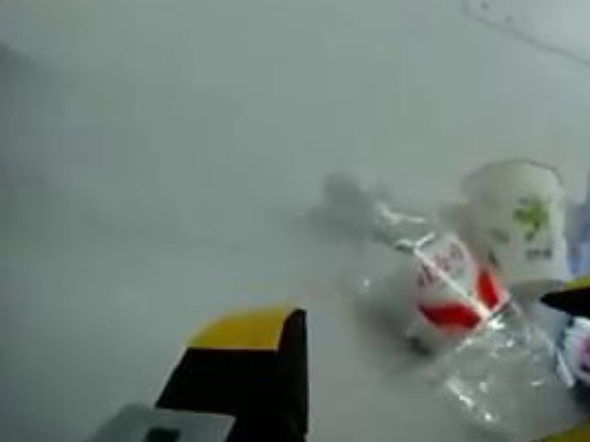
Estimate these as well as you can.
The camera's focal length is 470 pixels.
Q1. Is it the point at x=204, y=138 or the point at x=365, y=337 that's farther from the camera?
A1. Of the point at x=204, y=138 and the point at x=365, y=337, the one sitting further away is the point at x=204, y=138.

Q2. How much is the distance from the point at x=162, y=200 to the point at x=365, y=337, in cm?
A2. The distance from the point at x=162, y=200 to the point at x=365, y=337 is 14.0cm.

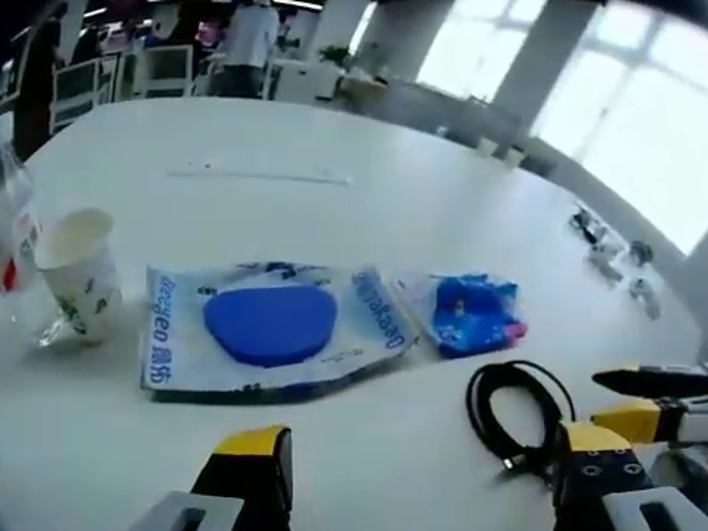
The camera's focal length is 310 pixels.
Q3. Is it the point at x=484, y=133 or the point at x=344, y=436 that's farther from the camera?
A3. Of the point at x=484, y=133 and the point at x=344, y=436, the one sitting further away is the point at x=484, y=133.

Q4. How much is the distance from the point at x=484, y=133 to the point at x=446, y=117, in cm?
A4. The distance from the point at x=484, y=133 to the point at x=446, y=117 is 33.5cm.

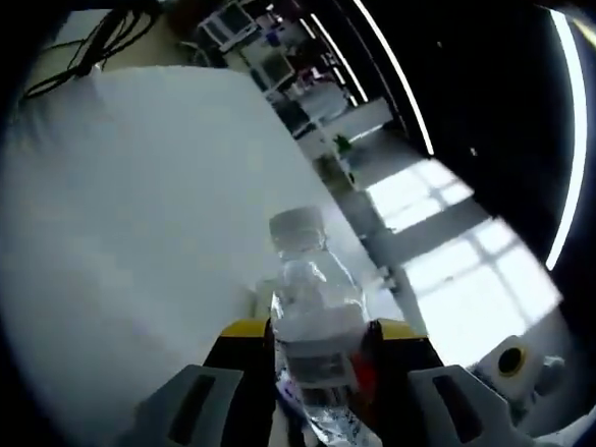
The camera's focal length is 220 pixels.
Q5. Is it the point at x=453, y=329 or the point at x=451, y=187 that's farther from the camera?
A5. Of the point at x=453, y=329 and the point at x=451, y=187, the one sitting further away is the point at x=451, y=187.

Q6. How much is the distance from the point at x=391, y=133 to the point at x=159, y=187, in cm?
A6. The distance from the point at x=391, y=133 to the point at x=159, y=187 is 676.8cm.

